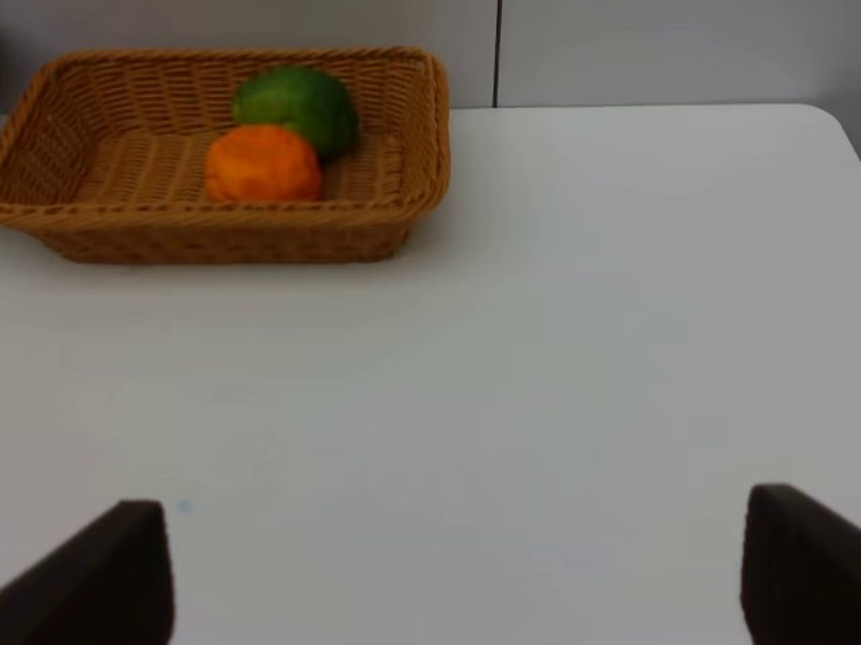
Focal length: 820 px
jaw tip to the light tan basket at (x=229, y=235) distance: 43.3 cm.
